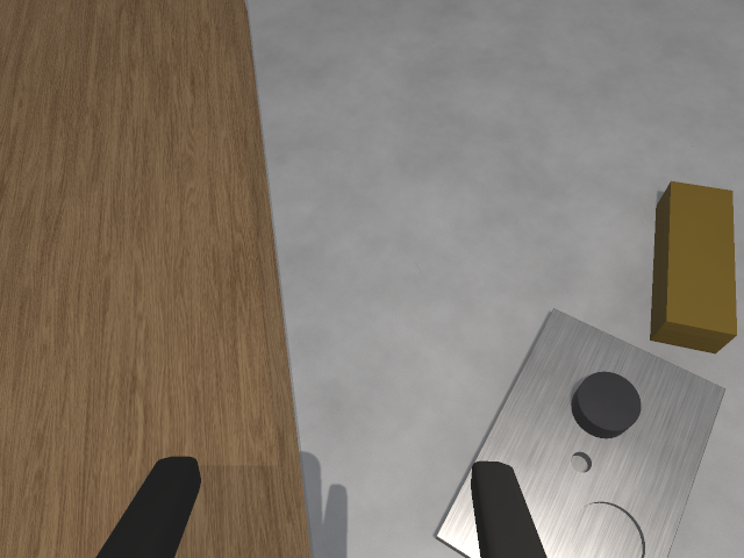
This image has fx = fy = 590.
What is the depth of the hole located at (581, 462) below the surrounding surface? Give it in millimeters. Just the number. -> 10
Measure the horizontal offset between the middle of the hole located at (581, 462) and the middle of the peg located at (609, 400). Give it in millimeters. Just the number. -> 38
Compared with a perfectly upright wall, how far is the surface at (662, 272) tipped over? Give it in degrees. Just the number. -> 0
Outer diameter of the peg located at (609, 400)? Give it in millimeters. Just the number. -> 38
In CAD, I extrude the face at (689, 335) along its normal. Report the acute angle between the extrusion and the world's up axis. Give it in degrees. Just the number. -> 90
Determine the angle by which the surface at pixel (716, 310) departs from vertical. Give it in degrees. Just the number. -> 90
